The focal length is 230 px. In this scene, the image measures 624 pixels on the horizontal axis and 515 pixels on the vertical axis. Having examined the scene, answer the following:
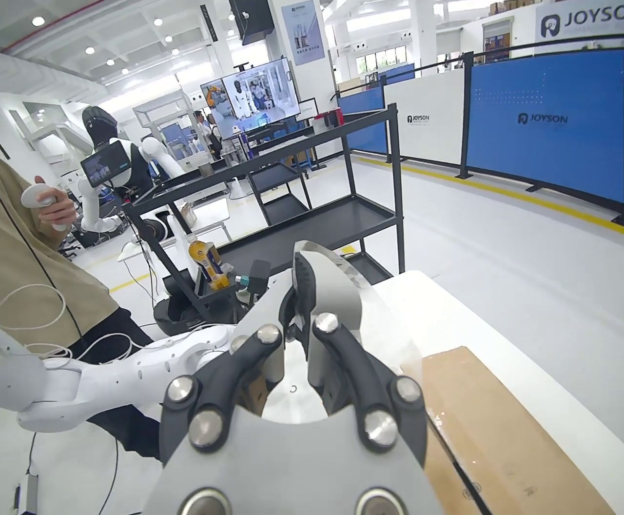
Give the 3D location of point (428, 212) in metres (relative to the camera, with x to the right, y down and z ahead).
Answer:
(1.106, -0.434, 2.106)

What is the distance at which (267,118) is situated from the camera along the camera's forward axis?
351.1 centimetres

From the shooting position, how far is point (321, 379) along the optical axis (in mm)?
90

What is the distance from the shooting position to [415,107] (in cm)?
260.4

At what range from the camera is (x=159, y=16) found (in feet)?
10.795

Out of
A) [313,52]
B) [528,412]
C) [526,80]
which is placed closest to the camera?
[528,412]

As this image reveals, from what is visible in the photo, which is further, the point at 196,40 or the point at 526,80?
the point at 196,40

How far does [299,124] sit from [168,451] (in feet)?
13.938

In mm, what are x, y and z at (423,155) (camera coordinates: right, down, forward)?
(1438, -1295, 2810)

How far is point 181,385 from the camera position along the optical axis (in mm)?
69

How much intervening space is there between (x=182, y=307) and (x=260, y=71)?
347.4 centimetres

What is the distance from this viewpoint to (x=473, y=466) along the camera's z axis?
0.788 ft

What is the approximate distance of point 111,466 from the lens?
1160 mm

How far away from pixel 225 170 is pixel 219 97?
3643 millimetres

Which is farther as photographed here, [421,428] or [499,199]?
[499,199]

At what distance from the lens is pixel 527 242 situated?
4.969ft

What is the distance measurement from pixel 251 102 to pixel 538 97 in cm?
333.9

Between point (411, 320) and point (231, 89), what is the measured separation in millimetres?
3989

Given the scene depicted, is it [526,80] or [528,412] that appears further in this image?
[526,80]

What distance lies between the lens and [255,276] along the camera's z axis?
37.4 cm

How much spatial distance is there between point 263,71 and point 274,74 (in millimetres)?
169

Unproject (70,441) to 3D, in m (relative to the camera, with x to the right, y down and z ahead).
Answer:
(-1.455, 1.101, 1.333)

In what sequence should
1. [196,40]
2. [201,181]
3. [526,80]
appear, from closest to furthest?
1. [201,181]
2. [526,80]
3. [196,40]
